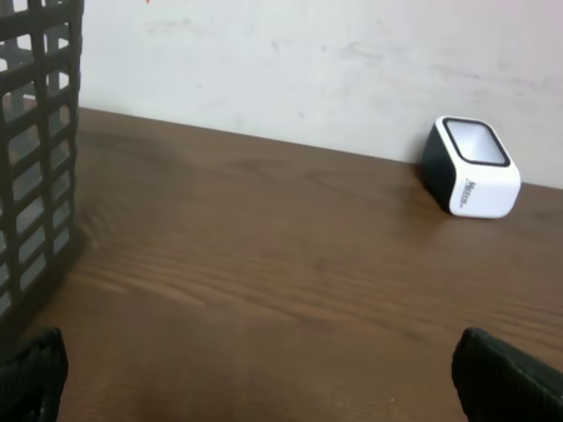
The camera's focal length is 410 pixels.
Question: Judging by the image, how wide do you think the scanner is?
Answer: Around 12.9 cm.

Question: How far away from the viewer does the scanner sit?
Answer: Around 46.1 cm.

